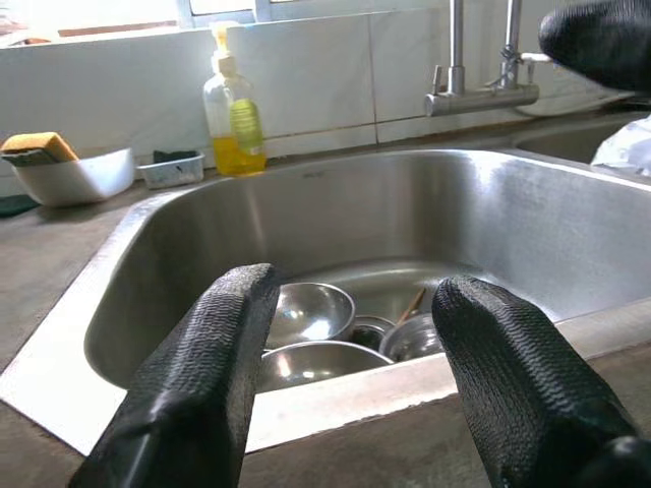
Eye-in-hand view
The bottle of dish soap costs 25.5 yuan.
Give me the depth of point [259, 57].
~58.6 cm.
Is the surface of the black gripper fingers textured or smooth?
Textured
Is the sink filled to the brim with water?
No, it isn't.
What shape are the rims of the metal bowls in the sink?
The rims of the metal bowls are round.
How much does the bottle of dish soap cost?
The bottle of dish soap costs 25.5 yuan.
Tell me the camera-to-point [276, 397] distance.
~15.3 cm.
